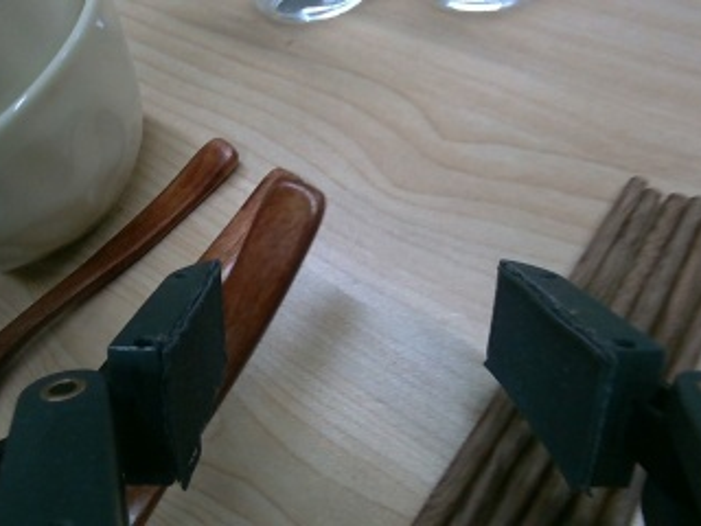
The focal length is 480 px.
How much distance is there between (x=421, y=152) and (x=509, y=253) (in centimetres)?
4.6

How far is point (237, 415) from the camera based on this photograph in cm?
13.1

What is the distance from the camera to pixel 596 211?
0.472 ft

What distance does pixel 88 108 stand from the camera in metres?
0.127

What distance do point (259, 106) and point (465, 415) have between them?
135 millimetres

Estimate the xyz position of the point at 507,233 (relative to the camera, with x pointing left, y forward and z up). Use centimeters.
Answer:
(-4.6, 14.5, 0.9)

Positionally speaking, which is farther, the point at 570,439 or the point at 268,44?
the point at 268,44

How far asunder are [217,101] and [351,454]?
0.474 ft

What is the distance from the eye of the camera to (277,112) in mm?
183

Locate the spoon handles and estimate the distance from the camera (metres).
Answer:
(277, 231), 0.107 metres

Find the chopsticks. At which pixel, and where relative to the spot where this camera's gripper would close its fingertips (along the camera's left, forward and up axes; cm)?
(664, 253), offset (-8.3, 1.9, 0.9)

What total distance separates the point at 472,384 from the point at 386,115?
0.099 meters

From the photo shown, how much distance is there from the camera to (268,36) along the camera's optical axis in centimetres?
20.5

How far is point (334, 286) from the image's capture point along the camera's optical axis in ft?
0.477

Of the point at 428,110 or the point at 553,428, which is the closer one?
the point at 553,428

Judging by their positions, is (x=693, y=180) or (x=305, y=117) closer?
(x=693, y=180)

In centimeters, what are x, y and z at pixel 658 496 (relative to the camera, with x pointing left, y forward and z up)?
(-4.2, 6.8, -3.2)

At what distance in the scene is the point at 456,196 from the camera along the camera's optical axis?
15.4 centimetres

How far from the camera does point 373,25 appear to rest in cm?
19.7
